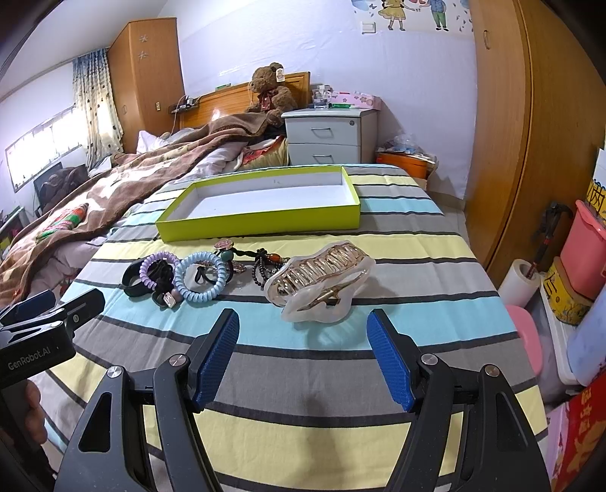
I want the depth gap: how far behind the point at x=290, y=349 is the point at x=425, y=285, in meters? Format: JSON -> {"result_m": 0.033}
Please tell me the depth of the point at x=408, y=134 as seen from the camera. I need it in meters. Format: JSON -> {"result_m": 1.188}
What distance is the point at x=424, y=206 from the camera at, in meters? Format: JSON -> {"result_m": 0.317}
whats closer to the camera the point at x=426, y=108 or the point at x=339, y=188
Format: JSON -> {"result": "point at x=339, y=188"}
Measure the point at x=422, y=290 to the point at x=408, y=134, straight line. I need it in meters. Format: JSON -> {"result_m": 1.368}
what depth is the point at x=422, y=290 at
I need it in meters. Format: JSON -> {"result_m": 0.195}
Distance, the point at x=426, y=108 to the point at x=424, y=206, in meters? Format: JSON -> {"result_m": 1.202}
